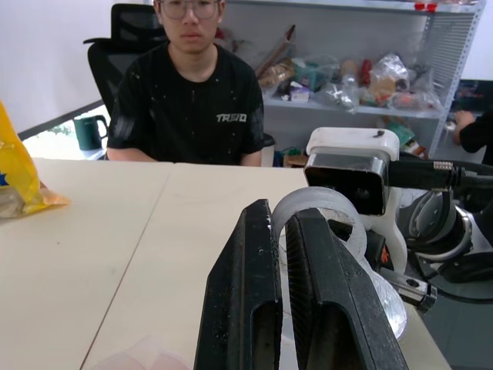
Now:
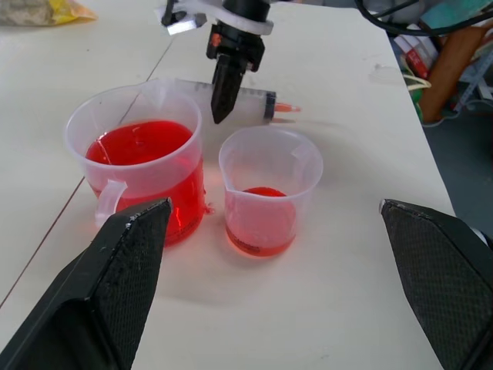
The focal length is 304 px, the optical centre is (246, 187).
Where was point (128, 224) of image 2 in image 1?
on the gripper
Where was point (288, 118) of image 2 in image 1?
hidden
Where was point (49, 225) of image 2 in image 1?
out of view
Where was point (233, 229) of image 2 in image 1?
out of view
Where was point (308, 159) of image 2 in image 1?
out of view
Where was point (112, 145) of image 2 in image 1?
out of view
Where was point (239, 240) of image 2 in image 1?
out of view
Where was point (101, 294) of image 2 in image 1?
on the gripper
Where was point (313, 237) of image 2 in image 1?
out of view
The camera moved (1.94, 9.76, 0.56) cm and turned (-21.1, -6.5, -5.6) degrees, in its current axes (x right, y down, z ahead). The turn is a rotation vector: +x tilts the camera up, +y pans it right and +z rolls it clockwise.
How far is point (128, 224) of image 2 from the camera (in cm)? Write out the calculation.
In image 1: it moves with the camera, so can't triangulate
Estimated depth: about 7.3 cm
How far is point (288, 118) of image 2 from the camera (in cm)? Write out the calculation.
In image 1: hidden, so can't triangulate
Estimated depth: about 37.5 cm
